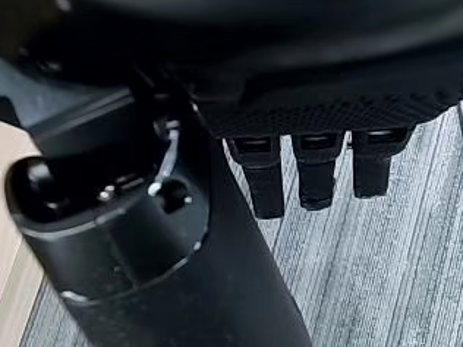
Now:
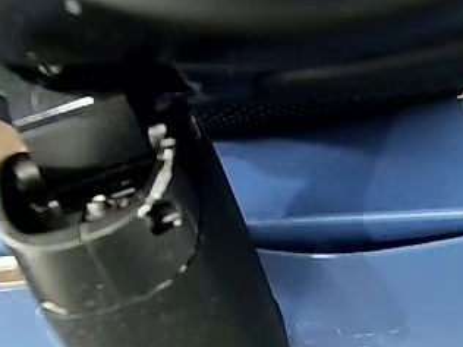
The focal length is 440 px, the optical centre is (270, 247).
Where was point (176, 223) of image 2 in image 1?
moved
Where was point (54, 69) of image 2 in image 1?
on the gripper
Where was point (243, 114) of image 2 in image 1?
on the gripper
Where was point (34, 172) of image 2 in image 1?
on the gripper
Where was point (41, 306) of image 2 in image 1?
on the gripper
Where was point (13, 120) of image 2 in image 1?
on the gripper
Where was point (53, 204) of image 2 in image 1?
on the gripper
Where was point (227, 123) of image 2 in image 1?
on the gripper
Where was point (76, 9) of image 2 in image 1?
on the gripper
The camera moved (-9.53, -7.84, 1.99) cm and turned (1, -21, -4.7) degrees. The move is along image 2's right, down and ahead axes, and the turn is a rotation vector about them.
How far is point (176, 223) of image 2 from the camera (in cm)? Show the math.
In image 1: it moved, so can't triangulate
Depth ≈ 5.5 cm
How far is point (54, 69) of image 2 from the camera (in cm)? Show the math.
In image 1: it moves with the camera, so can't triangulate
Depth ≈ 5.4 cm
